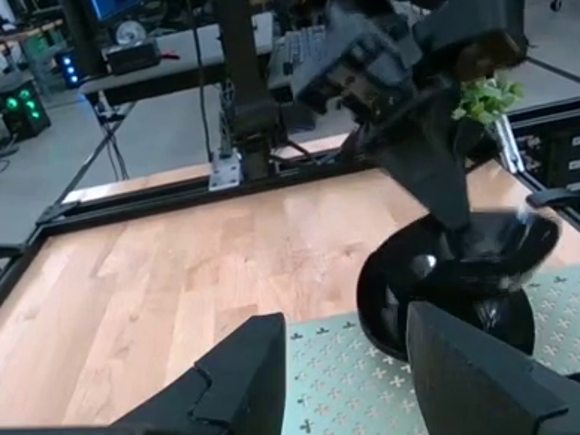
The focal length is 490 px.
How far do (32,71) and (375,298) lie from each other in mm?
6139

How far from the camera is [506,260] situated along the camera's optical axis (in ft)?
0.73

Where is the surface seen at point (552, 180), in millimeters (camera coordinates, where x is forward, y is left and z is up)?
(821, -449, 64)

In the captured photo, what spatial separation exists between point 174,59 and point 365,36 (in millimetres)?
1065

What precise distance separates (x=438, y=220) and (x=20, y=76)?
19.433 feet

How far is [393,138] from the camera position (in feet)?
0.97

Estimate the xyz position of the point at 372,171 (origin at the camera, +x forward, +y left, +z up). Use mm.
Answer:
(777, -133, 73)

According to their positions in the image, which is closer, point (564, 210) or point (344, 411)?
point (344, 411)

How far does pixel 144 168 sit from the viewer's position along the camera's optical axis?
3.45 meters

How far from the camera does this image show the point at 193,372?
7.3 centimetres

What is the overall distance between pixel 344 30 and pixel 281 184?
0.54 meters

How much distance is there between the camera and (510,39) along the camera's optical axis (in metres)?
0.29

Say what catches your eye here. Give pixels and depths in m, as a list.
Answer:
- plate [458,278]: 0.225 m

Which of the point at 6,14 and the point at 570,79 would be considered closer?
the point at 570,79

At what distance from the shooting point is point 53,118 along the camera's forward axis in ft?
18.05

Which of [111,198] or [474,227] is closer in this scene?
[474,227]

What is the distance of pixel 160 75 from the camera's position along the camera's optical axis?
117.4cm

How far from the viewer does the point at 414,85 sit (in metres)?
0.29
